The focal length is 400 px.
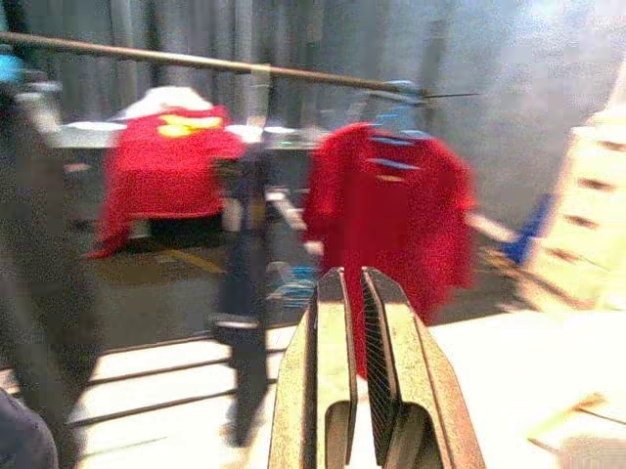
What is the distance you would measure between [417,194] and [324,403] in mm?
802

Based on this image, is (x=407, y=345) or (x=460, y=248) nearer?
(x=407, y=345)

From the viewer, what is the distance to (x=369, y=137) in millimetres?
811

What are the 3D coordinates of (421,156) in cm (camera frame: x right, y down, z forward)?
(22.5, -14.8, 81.2)

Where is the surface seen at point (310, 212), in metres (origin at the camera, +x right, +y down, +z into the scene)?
(-0.006, -0.035, 0.886)

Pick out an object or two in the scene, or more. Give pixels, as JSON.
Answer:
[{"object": "blue hanger", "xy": [397, 120]}, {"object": "clothes rail", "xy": [195, 62]}]

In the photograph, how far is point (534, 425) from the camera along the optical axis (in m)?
1.026

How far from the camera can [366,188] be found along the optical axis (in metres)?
0.835

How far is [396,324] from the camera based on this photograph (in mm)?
79

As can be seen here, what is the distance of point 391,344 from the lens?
0.255 ft

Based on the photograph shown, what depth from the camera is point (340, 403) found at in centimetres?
6.8

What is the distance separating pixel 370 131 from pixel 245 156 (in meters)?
0.277

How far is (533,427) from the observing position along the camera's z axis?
1.019m

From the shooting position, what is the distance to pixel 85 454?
2.908 feet

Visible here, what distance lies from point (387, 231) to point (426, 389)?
0.803 meters

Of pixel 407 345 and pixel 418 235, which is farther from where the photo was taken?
pixel 418 235

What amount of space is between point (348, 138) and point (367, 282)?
745mm
